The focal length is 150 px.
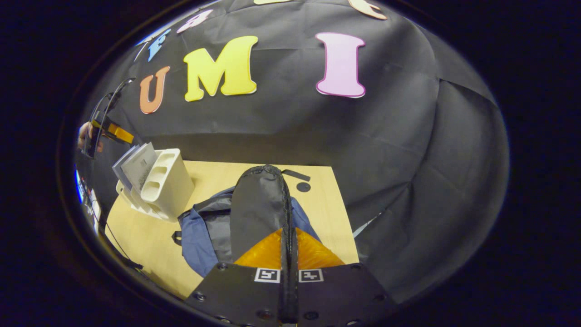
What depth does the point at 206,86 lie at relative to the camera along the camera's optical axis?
44.3 cm

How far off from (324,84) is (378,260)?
111.4 cm

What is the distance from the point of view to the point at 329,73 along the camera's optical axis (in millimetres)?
369

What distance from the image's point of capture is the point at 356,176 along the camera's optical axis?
68.0 cm

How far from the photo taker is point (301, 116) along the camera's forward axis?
51.5cm

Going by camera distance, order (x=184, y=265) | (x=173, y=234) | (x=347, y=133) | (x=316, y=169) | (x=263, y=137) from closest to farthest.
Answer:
(x=184, y=265) → (x=173, y=234) → (x=347, y=133) → (x=263, y=137) → (x=316, y=169)

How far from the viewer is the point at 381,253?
0.688 metres

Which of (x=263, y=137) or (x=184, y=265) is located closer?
(x=184, y=265)

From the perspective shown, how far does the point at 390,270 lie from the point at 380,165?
70.3 cm

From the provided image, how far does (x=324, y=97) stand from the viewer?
1.457 feet

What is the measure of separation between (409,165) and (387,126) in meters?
0.254

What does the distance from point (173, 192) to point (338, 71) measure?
2.426ft

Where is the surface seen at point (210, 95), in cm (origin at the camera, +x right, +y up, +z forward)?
(-32.1, 38.9, 47.7)

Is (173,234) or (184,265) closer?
(184,265)

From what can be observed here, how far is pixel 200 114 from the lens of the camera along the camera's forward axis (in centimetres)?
53.7

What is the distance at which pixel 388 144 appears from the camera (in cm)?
51.6

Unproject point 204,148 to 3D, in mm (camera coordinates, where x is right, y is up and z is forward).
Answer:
(-419, 169, 666)

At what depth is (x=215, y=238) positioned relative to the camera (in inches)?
15.01

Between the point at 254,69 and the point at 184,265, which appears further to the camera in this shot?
the point at 254,69

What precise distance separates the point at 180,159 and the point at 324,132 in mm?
575

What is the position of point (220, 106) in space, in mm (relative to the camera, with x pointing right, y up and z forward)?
(-274, 336, 511)

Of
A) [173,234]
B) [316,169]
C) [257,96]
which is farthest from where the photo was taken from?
[316,169]

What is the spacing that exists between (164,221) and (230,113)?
57.0 centimetres
